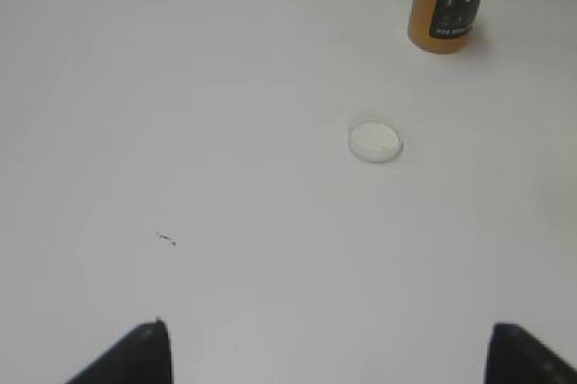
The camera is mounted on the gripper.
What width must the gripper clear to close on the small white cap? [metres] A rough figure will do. around 0.04 meters
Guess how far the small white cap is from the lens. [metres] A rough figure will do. around 0.44 meters
